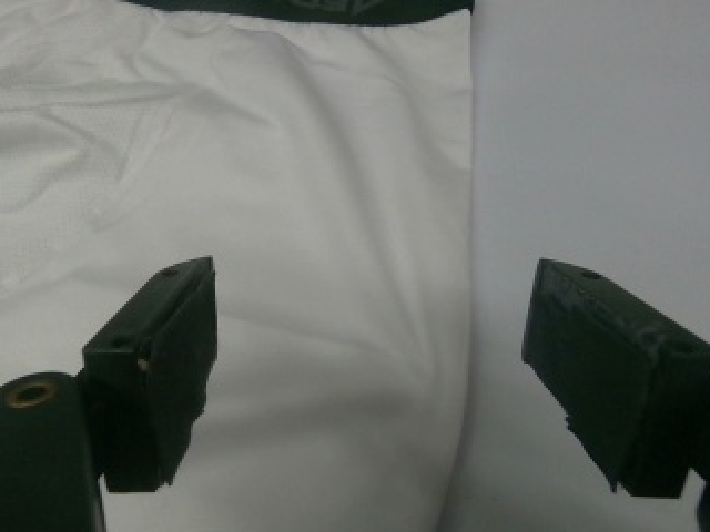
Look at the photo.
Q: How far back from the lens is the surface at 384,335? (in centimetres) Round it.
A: About 15 cm
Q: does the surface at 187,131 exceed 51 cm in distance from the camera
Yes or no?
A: No
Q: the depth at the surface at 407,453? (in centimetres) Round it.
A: About 13 cm
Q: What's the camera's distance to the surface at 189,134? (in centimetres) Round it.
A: About 21 cm
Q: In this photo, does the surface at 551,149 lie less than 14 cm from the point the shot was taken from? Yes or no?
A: No
